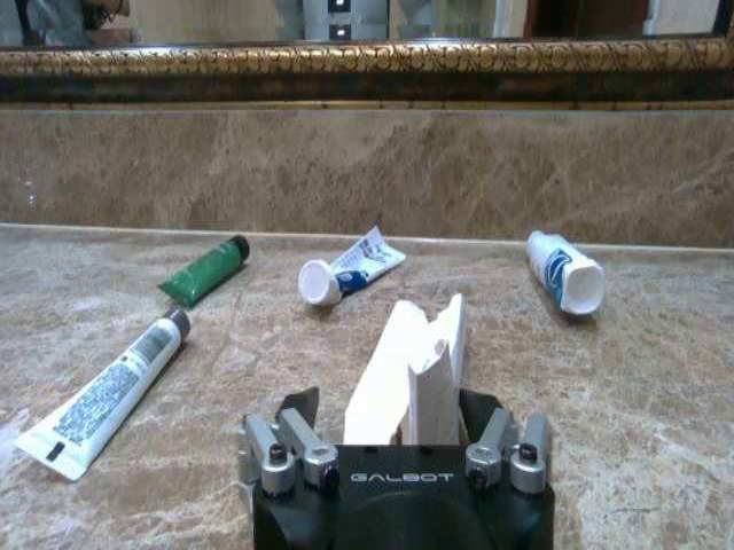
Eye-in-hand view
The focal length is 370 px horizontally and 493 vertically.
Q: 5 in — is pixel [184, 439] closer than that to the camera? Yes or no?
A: no
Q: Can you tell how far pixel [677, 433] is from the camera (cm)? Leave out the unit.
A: 21.7
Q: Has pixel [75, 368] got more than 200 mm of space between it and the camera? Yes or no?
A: yes
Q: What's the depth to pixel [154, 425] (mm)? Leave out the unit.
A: 225
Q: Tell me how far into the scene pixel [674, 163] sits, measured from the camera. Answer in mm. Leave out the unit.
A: 442
